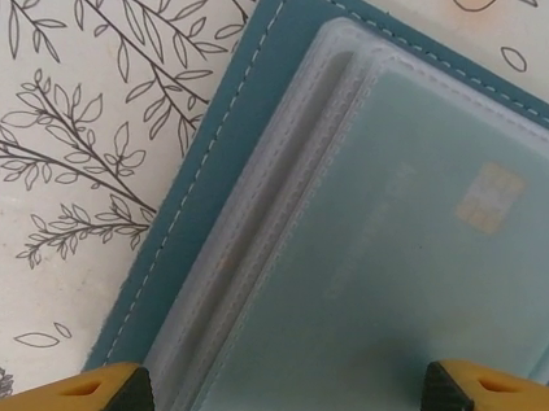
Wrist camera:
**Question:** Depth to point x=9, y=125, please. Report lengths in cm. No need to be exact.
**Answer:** 10 cm.

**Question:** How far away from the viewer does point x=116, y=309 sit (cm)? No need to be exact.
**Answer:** 11 cm.

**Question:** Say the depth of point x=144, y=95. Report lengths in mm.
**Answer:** 97 mm.

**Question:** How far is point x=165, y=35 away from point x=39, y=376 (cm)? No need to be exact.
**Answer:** 8 cm.

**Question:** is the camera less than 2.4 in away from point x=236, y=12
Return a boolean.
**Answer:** False

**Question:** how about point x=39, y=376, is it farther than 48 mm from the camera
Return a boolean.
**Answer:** True

